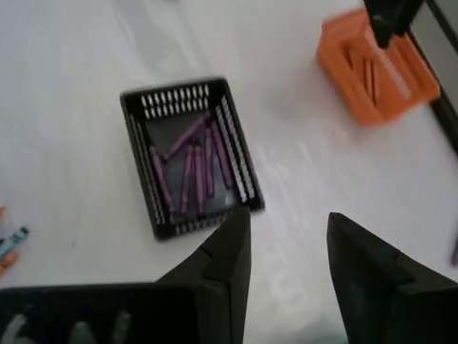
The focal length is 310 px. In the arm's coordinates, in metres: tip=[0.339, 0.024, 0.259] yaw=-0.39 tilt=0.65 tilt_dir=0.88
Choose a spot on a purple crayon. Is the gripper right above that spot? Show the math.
Purple crayon: pixel (223, 161)
Where the gripper would land: (218, 244)
Offset right in the picture ≈ 0.000 m
Offset up in the picture ≈ 0.096 m
Picture right, in the arm's axes = (cos(yaw), sin(yaw)) = (cos(-0.39), sin(-0.39)) = (0.925, -0.380)
Picture up, in the arm's axes = (-sin(yaw), cos(yaw)) = (0.380, 0.925)
Move = offset right × picture right + offset up × picture up = 0.000 × (0.925, -0.380) + 0.096 × (0.380, 0.925) = (0.036, 0.089) m
Target = tip + move = (0.339, 0.024) + (0.036, 0.089) = (0.375, 0.113) m
Length of the move = √(0.036² + 0.089²) = 0.096 m
Lined up (within 0.02 m)? 0.096 ≥ 0.02, so no
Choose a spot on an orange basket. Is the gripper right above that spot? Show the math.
Orange basket: pixel (385, 80)
Where the gripper would land: (218, 244)
Offset right in the picture ≈ 0.234 m
Offset up in the picture ≈ 0.239 m
Picture right, in the arm's axes = (cos(yaw), sin(yaw)) = (cos(-0.39), sin(-0.39)) = (0.925, -0.380)
Picture up, in the arm's axes = (-sin(yaw), cos(yaw)) = (0.380, 0.925)
Move = offset right × picture right + offset up × picture up = 0.234 × (0.925, -0.380) + 0.239 × (0.380, 0.925) = (0.307, 0.132) m
Target = tip + move = (0.339, 0.024) + (0.307, 0.132) = (0.646, 0.156) m
Length of the move = √(0.307² + 0.132²) = 0.334 m
Lined up (within 0.02 m)? 0.334 ≥ 0.02, so no
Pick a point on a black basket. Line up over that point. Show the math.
Black basket: pixel (161, 109)
Where the gripper would land: (218, 244)
Offset right in the picture ≈ -0.073 m
Offset up in the picture ≈ 0.147 m
Picture right, in the arm's axes = (cos(yaw), sin(yaw)) = (cos(-0.39), sin(-0.39)) = (0.925, -0.380)
Picture up, in the arm's axes = (-sin(yaw), cos(yaw)) = (0.380, 0.925)
Move = offset right × picture right + offset up × picture up = -0.073 × (0.925, -0.380) + 0.147 × (0.380, 0.925) = (-0.012, 0.164) m
Target = tip + move = (0.339, 0.024) + (-0.012, 0.164) = (0.327, 0.188) m
Length of the move = √((-0.012)² + 0.164²) = 0.164 m
Lined up before the move (within 0.02 m)? 0.164 ≥ 0.02, so no
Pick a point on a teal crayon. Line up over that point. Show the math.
Teal crayon: pixel (17, 238)
Where the gripper would land: (218, 244)
Offset right in the picture ≈ -0.201 m
Offset up in the picture ≈ 0.002 m
Picture right, in the arm's axes = (cos(yaw), sin(yaw)) = (cos(-0.39), sin(-0.39)) = (0.925, -0.380)
Picture up, in the arm's axes = (-sin(yaw), cos(yaw)) = (0.380, 0.925)
Move = offset right × picture right + offset up × picture up = -0.201 × (0.925, -0.380) + 0.002 × (0.380, 0.925) = (-0.185, 0.078) m
Target = tip + move = (0.339, 0.024) + (-0.185, 0.078) = (0.154, 0.102) m
Length of the move = √((-0.185)² + 0.078²) = 0.201 m
Lined up before the move (within 0.02 m)? 0.201 ≥ 0.02, so no
